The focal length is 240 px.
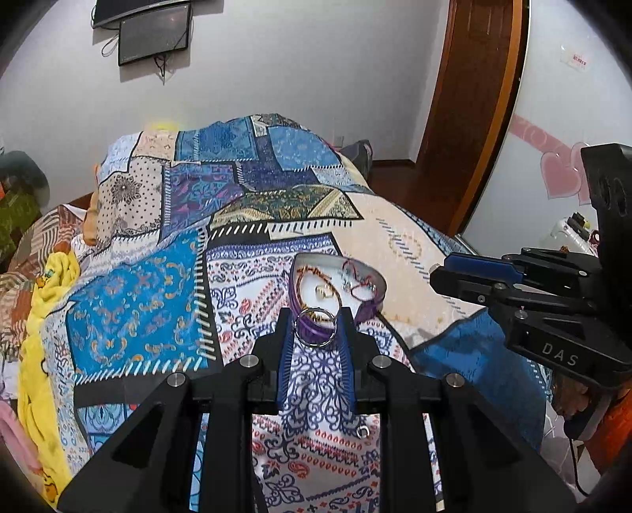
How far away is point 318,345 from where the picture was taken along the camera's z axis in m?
0.207

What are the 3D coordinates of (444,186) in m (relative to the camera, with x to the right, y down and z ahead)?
(1.071, -0.571, 1.785)

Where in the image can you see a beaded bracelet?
(312,276)

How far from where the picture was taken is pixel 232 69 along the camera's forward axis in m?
1.009

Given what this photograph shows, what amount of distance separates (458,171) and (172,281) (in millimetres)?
1988

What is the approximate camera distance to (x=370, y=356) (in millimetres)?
83

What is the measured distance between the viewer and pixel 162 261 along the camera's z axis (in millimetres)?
265

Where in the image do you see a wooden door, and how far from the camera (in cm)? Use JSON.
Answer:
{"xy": [469, 118], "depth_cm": 134.5}

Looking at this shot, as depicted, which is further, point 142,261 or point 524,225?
point 524,225

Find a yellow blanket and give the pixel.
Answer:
[39,355]

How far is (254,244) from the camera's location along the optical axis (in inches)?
11.64

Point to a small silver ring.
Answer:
[362,431]

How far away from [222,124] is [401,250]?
69.6cm

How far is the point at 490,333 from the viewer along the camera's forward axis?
21.7 cm

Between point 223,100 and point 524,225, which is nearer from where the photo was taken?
point 524,225

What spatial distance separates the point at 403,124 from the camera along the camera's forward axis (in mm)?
1802

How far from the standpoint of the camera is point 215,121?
3.908 ft

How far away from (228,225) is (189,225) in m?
0.152

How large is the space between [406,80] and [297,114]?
0.974 metres

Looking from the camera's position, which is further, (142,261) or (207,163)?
(207,163)

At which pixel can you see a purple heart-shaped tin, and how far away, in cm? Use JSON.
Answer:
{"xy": [373, 306], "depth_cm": 23.2}

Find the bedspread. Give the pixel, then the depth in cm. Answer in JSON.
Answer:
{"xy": [158, 308], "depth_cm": 21.9}

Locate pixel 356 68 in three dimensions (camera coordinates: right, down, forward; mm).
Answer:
(276, -1280, 1293)
